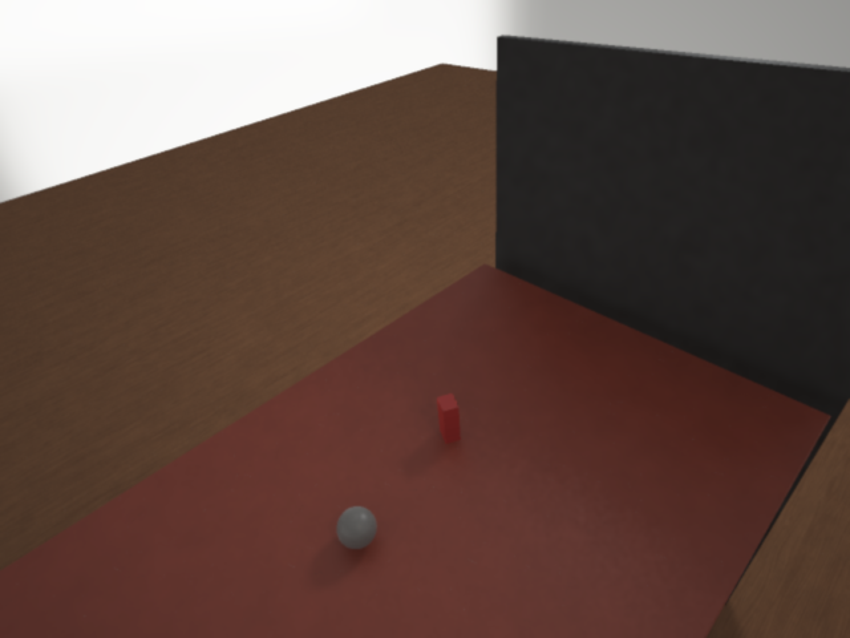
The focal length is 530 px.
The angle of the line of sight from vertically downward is 52°.
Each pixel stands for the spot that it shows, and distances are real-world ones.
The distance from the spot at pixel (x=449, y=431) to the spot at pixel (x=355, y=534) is 0.230m.
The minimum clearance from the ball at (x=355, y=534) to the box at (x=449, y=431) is 0.179m.
